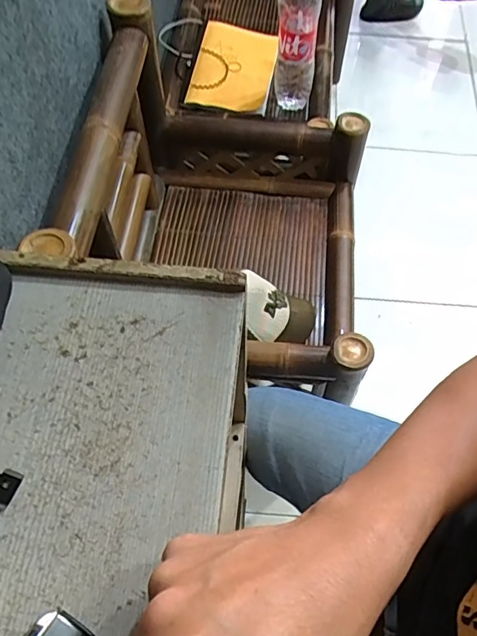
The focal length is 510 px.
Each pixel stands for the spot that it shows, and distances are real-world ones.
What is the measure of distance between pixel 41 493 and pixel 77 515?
0.081 ft

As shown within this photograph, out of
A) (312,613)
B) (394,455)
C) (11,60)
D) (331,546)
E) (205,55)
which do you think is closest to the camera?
(312,613)

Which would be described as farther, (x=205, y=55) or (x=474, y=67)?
(x=474, y=67)

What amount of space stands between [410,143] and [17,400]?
1.743m

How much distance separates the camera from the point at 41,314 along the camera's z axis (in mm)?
347

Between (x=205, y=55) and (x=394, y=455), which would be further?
(x=205, y=55)

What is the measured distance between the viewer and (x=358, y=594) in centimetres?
21.0

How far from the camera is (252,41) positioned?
1.364 m

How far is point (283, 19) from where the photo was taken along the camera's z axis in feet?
3.821

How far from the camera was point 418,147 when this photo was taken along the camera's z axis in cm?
176.9

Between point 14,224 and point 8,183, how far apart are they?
52mm

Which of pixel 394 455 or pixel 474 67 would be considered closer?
pixel 394 455

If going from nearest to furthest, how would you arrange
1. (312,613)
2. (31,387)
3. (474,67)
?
(312,613)
(31,387)
(474,67)

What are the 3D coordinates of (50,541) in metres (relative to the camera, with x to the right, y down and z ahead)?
(-0.103, 0.123, 0.275)

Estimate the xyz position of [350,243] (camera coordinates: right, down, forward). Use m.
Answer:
(0.235, -0.155, 1.069)

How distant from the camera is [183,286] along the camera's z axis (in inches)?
13.95

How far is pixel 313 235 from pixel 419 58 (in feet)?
4.440

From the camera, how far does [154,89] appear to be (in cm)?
107.6

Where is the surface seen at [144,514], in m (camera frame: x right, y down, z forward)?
(-0.053, 0.111, 0.282)

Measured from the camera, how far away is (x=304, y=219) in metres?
1.172

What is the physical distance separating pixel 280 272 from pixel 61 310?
0.771 meters

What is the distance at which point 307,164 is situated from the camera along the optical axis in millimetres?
1193

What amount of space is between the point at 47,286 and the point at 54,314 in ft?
0.077
